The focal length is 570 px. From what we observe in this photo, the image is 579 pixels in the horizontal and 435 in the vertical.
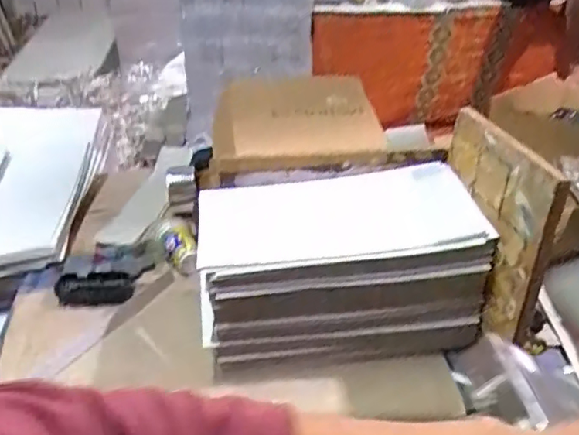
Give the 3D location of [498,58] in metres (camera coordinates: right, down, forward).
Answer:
(0.948, -0.722, 2.604)

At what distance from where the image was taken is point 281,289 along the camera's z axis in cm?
71.6

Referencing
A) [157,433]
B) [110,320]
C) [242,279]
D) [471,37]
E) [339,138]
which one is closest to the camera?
[157,433]

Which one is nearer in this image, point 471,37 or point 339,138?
point 339,138

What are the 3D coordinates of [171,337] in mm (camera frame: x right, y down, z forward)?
(-179, 180, 865)

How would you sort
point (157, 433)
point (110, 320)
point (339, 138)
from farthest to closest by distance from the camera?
point (339, 138) → point (110, 320) → point (157, 433)

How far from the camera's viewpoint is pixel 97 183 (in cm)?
121.3

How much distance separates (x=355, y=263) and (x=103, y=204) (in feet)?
2.065

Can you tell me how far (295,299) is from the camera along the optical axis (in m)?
0.723

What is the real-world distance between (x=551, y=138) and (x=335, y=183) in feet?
2.129

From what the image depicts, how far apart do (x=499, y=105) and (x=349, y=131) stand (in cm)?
38.4

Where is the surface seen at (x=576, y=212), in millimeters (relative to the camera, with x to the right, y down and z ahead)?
(467, -8, 933)

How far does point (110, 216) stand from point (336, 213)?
539 mm

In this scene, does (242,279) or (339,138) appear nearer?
(242,279)

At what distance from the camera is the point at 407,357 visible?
78.0 centimetres

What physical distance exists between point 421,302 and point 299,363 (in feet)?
0.596

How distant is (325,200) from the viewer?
2.865 feet

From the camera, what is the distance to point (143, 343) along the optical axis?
85.3 cm

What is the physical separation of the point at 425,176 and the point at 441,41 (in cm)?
182.0

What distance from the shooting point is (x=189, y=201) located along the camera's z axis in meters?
1.104

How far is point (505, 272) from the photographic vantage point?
0.718 meters

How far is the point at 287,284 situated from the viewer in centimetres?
71.4

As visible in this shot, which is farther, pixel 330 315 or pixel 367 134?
pixel 367 134
